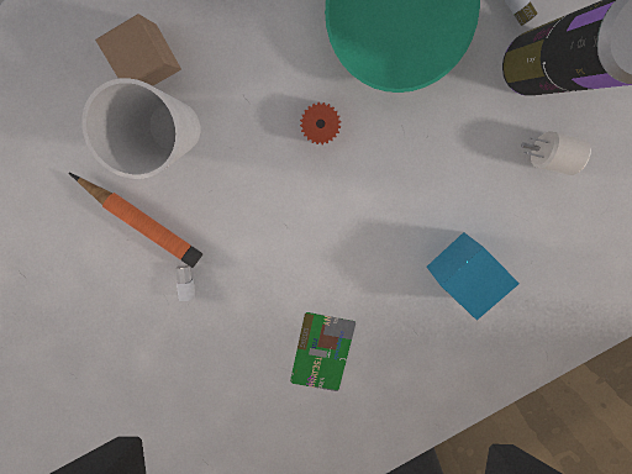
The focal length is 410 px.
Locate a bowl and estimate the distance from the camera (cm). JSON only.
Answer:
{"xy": [400, 40], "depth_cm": 35.0}

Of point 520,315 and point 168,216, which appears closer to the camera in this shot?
point 168,216

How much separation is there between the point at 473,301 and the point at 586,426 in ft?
1.077

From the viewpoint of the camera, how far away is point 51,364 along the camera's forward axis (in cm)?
44.0

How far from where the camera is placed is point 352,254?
1.335 feet

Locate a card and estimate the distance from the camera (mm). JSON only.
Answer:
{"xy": [322, 351], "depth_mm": 435}

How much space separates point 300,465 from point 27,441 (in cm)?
31.0

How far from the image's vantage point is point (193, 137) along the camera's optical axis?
34.1cm

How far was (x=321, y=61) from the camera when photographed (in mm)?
358

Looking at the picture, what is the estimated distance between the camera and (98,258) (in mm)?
408

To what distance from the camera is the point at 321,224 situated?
15.68 inches

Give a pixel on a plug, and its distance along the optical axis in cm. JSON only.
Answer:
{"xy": [185, 284], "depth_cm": 39.9}

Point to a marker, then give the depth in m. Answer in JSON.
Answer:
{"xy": [142, 222], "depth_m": 0.381}

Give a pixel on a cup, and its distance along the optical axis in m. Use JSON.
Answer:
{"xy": [137, 127], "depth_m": 0.349}

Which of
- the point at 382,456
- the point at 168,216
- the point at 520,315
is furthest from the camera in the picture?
the point at 382,456

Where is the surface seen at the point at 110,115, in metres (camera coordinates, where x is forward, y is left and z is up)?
(0.308, 0.154, 0.091)

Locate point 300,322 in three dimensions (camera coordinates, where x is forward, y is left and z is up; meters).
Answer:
(0.427, 0.016, -0.089)

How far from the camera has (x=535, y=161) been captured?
367mm

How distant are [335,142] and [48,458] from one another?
1.576 feet

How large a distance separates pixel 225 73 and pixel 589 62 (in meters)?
0.271

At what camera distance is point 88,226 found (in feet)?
1.308

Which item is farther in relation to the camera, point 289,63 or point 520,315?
point 520,315

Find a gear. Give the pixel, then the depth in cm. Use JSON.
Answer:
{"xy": [325, 115], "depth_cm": 35.3}
